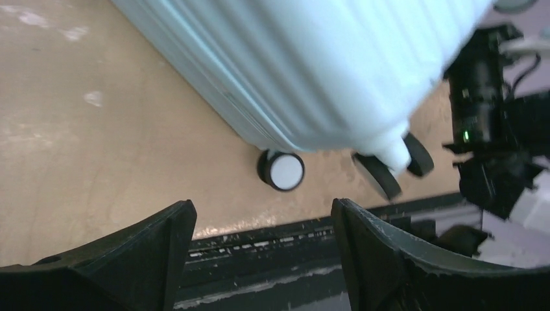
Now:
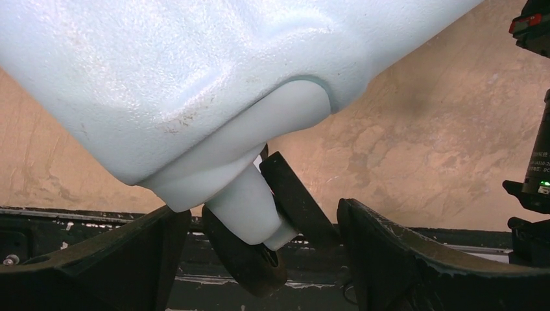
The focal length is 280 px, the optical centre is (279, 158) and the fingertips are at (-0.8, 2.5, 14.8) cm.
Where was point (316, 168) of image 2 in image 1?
[320, 173]
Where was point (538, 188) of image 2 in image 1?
[463, 140]
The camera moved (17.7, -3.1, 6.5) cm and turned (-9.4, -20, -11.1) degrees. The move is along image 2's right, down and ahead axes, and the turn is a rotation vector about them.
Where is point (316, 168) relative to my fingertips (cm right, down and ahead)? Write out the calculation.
Match in image 1: (320, 173)
Lens distortion: small
Corrected for the turn = (320, 173) rotated by (9.4, 20, 11.1) degrees = (430, 145)
Shift in x = 430 − 316 = 114 px
Pixels from centre = 430 − 279 = 151 px
Depth = (focal length × move right − pixels from centre × move ahead) ÷ shift = (280 × 17.7 − 151 × 6.5) ÷ 114 = (4956 − 981.5) ÷ 114 = 3974.5 ÷ 114 = 34.9 cm
Right of the camera = (x − centre x) × depth ÷ focal length = (316 − 279) × 34.9 ÷ 280 = 4.6 cm
Down from the camera = (y − centre y) × depth ÷ focal length = (168 − 158) × 34.9 ÷ 280 = 1.2 cm
Offset = (right, down, depth) − fingertips = (4.6, 1.2, 34.9) − (-0.8, 2.5, 14.8) = (5.4, -1.3, 20.1) cm
Between the fingers? no
